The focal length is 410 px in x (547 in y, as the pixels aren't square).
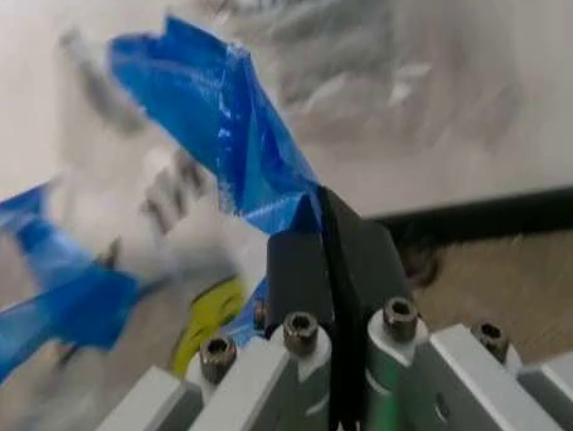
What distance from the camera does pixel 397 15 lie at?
1.221 ft

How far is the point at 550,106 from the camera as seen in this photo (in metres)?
0.445

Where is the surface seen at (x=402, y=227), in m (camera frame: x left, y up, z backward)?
(-0.159, -0.012, -0.568)

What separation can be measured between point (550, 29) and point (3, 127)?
2.549 ft

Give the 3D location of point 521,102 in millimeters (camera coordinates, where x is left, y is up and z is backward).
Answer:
(-257, 92, -449)

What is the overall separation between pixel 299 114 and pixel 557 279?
1.105ft

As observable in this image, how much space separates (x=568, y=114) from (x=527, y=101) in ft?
0.146

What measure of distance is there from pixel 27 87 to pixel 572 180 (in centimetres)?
74.6

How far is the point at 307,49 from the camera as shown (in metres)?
0.408

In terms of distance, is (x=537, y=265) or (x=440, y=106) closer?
(x=440, y=106)

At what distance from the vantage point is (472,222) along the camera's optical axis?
1.761 feet

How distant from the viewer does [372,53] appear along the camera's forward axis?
0.395 metres

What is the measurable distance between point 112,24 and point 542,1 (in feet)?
1.593

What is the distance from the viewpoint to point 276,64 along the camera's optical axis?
418 millimetres

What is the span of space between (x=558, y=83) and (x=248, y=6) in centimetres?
32.8

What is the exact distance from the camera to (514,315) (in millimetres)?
476

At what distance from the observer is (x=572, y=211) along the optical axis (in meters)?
0.497

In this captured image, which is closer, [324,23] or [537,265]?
[324,23]

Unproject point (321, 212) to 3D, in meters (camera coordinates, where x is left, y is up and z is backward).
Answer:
(-0.010, 0.001, -0.123)

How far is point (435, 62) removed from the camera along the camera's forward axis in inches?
14.84
